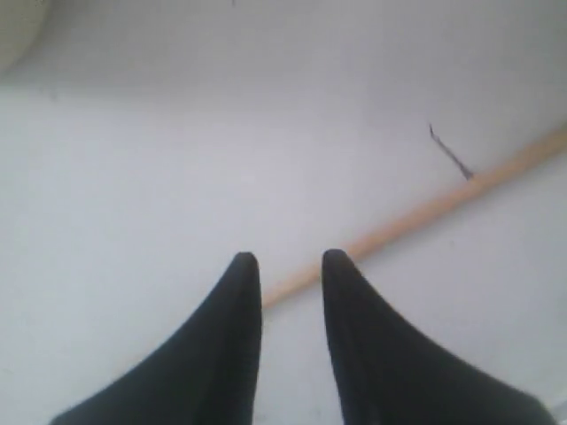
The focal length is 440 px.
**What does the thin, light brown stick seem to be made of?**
Probably wood

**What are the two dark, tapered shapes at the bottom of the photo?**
They are the fingers of the gripper.

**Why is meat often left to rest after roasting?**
Resting helps the meat keep its juices when it is cut.

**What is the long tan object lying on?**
It is lying on a pale, whitish surface.

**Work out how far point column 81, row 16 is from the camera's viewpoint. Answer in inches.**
About 7.3 in

